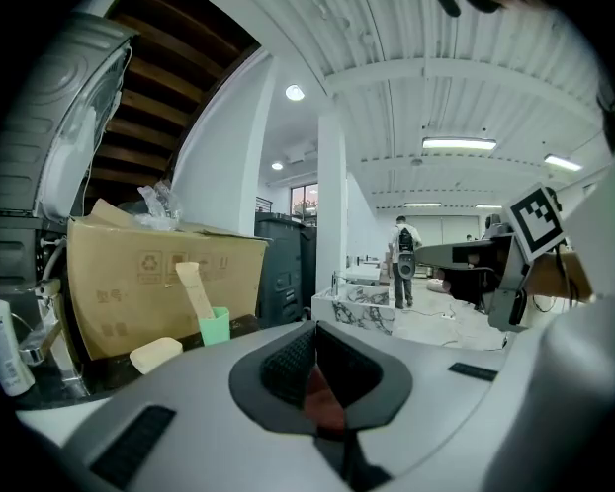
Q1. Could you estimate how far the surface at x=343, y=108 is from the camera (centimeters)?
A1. 146.3 centimeters.

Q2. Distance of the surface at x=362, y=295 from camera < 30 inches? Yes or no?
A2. No.

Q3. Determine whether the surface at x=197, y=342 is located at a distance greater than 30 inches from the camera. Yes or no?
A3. No.

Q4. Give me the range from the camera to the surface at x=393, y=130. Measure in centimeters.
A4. 177.0 centimeters.

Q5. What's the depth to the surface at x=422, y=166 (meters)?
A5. 2.218 meters.

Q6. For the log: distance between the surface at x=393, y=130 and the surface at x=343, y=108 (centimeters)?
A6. 92.1 centimeters.

